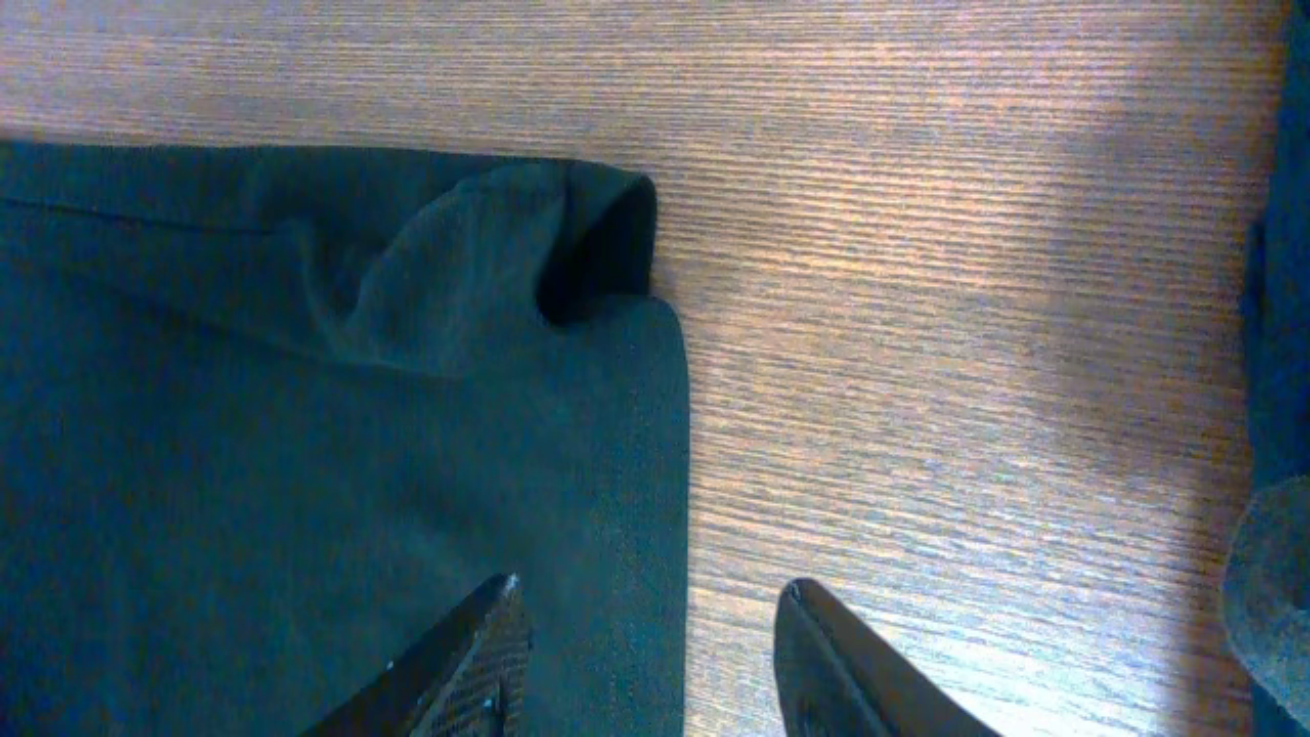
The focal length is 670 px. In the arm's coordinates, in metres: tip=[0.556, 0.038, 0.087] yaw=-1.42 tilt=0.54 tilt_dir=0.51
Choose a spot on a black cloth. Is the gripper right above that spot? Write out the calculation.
Black cloth: at (342, 359)
Going straight down, the gripper lands at: (718, 517)
Error right in the picture ≈ -0.120 m
Error up in the picture ≈ 0.045 m
Picture right, in the arm's axes = (cos(yaw), sin(yaw)) = (cos(-1.42), sin(-1.42)) = (0.150, -0.989)
Picture up, in the arm's axes = (-sin(yaw), cos(yaw)) = (0.989, 0.150)
Move = error right * picture right + error up * picture up = -0.120 * (0.150, -0.989) + 0.045 * (0.989, 0.150) = (0.027, 0.125) m
Goal = tip + move = (0.556, 0.038) + (0.027, 0.125) = (0.583, 0.163) m
Distance to move = sqrt(0.027^2 + 0.125^2) = 0.128 m
Lined up (within 0.02 m)? 0.128 >= 0.02, so no
